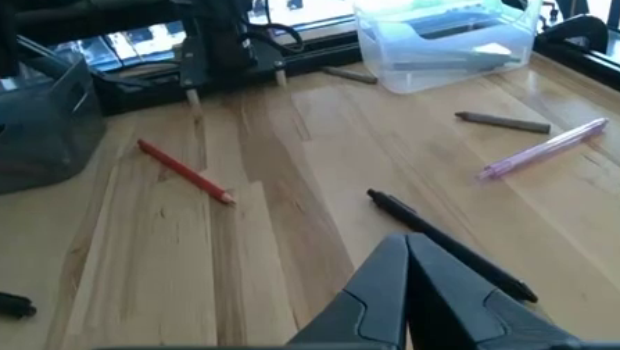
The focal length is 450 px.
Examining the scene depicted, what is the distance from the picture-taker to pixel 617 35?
9.070 ft

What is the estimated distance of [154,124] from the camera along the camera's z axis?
1.716 feet

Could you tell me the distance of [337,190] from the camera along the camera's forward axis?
1.185 feet

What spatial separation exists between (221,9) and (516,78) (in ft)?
1.126

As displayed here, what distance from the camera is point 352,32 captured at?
63.1 centimetres

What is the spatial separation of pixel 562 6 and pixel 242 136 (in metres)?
3.021

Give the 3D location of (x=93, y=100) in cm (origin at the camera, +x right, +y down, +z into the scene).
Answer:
(-22.8, -7.9, 50.5)

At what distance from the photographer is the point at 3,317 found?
0.309 meters

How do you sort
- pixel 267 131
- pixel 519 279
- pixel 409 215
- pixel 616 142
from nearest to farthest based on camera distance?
pixel 519 279
pixel 409 215
pixel 616 142
pixel 267 131

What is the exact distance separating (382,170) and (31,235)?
28.5cm

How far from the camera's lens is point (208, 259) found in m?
0.320

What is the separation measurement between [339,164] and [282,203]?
6.7 cm

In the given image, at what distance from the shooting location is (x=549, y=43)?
20.33 inches

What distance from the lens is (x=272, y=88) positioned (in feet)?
1.845

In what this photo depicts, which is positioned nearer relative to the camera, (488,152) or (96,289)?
(96,289)

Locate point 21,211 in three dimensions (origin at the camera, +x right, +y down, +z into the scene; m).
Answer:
(-0.245, 0.032, 0.414)

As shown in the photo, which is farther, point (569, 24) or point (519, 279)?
point (569, 24)
